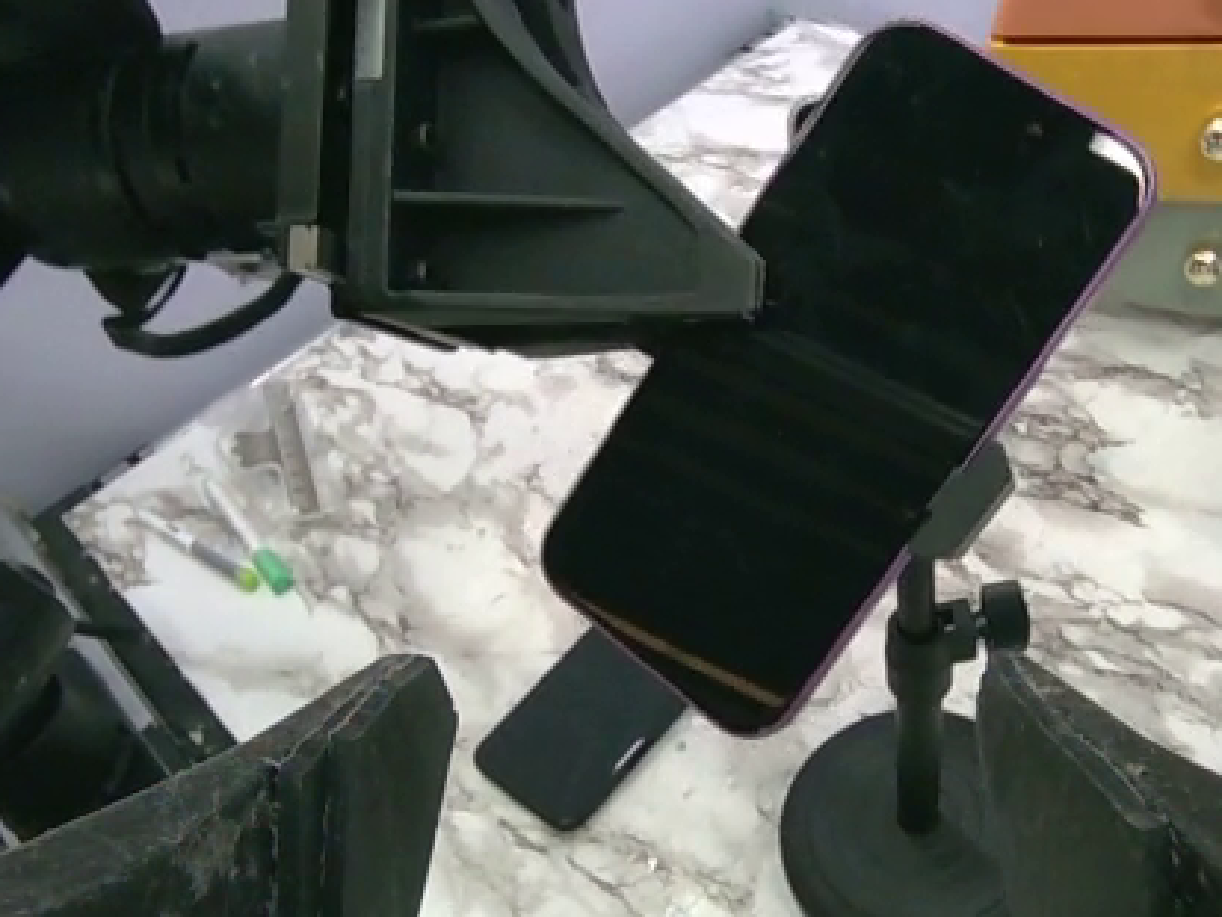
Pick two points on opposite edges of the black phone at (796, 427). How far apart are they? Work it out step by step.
Physical size ≈ 14.6 cm
Endpoints: (637, 658), (1034, 84)
Apparent size = √((1034 − 637)² + (658 − 84)²) = 698 px
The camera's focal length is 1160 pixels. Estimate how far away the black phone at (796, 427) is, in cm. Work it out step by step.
Distance from the camera = focal length × physical size / apparent size = 1160 × 14.6 / 698 = 24.3 cm
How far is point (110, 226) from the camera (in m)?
0.28
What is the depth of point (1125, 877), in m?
0.09
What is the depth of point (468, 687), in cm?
58.5
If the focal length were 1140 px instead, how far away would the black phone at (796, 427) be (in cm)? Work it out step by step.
Distance from the camera = focal length × physical size / apparent size = 1140 × 14.6 / 698 = 23.8 cm
